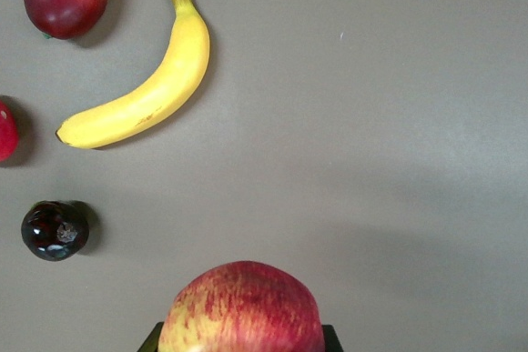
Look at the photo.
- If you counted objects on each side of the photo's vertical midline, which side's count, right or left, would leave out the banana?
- Right.
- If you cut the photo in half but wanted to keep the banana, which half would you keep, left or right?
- Left.
